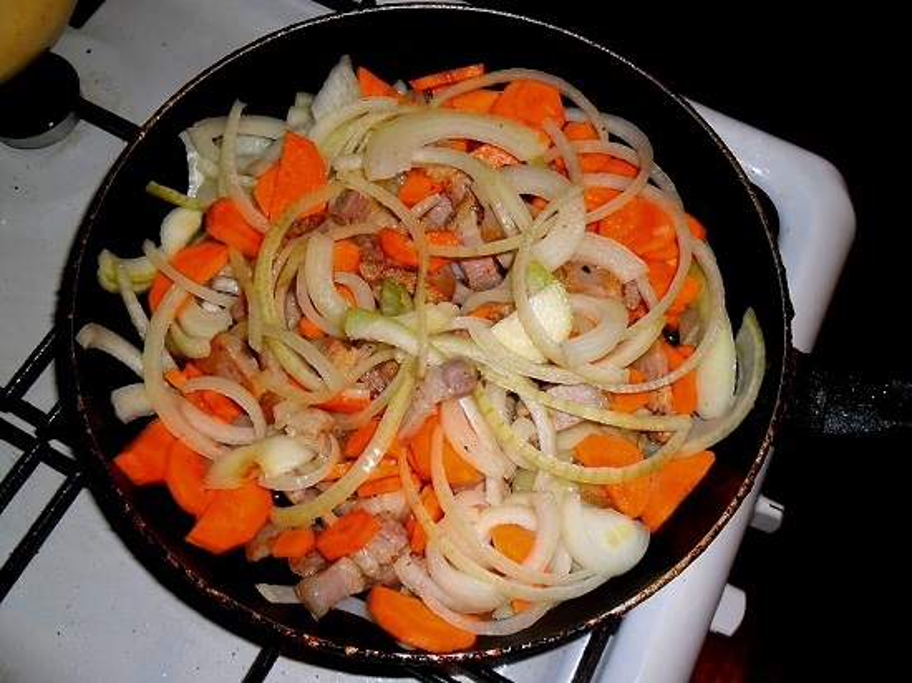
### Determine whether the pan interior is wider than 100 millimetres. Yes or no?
yes

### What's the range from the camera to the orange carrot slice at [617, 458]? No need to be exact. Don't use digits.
four hundred eighty-two millimetres

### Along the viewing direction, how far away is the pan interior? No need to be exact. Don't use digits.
five hundred thirty-six millimetres

